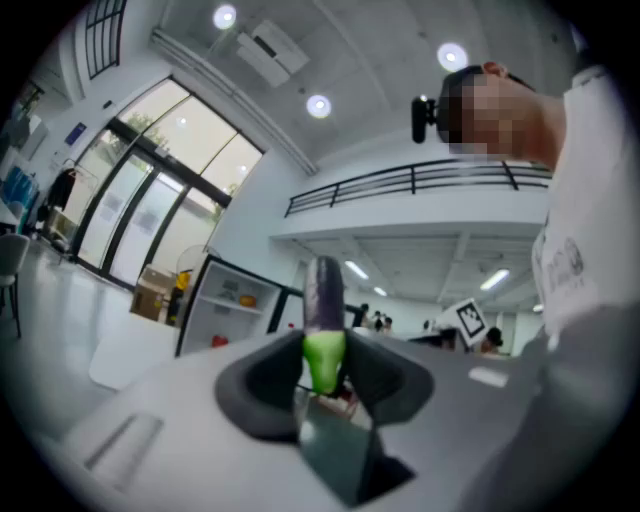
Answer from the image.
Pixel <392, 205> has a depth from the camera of 1.92 meters.
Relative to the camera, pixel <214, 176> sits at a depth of 2.76 meters.
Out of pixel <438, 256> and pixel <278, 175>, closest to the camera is pixel <438, 256>.
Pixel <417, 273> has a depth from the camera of 3.52 meters.
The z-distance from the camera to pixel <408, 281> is 4.13 meters.
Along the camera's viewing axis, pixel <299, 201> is 3.83 meters out.
